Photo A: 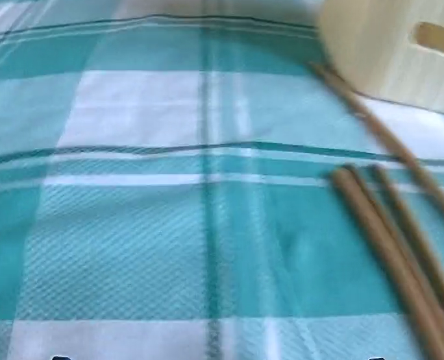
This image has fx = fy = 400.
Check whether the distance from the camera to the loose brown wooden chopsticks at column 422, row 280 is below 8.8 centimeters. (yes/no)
no
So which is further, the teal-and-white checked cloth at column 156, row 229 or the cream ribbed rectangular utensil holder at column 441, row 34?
the cream ribbed rectangular utensil holder
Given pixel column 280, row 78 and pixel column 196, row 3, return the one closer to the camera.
pixel column 280, row 78
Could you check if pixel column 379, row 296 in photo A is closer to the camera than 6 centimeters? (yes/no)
no
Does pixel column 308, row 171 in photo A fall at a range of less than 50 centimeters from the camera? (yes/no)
yes
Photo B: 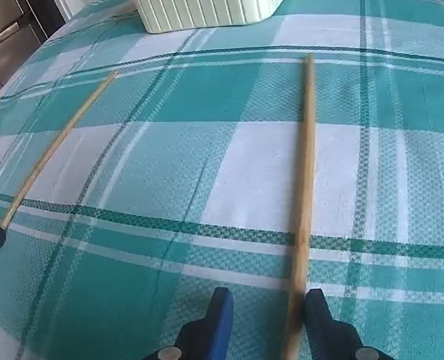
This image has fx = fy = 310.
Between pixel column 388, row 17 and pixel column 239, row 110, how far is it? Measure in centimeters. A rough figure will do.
about 20 centimeters
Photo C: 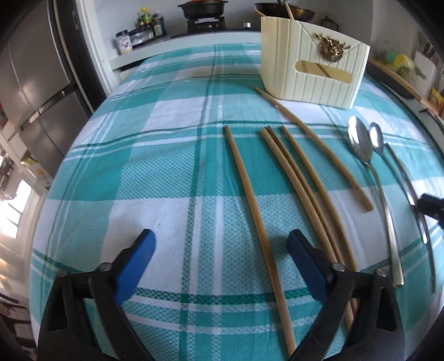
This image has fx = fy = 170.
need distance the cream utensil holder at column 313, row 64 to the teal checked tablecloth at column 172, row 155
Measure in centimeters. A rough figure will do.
about 22 centimeters
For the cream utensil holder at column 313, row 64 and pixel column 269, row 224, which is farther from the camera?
the cream utensil holder at column 313, row 64
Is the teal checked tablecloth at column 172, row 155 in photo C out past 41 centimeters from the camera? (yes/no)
no
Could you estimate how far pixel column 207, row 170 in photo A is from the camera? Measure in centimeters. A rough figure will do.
about 20 centimeters
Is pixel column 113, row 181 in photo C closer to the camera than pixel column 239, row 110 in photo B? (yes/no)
yes
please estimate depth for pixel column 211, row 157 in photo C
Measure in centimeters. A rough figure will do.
about 16 centimeters
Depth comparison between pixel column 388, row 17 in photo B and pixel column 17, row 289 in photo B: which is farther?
pixel column 388, row 17 in photo B
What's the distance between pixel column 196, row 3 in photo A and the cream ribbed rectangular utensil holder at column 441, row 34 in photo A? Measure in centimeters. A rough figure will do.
about 22 centimeters
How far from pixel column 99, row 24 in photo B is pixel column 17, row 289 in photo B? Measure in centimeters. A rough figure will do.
about 45 centimeters
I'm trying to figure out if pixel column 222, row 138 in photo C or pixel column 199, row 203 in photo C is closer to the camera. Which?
pixel column 199, row 203 in photo C
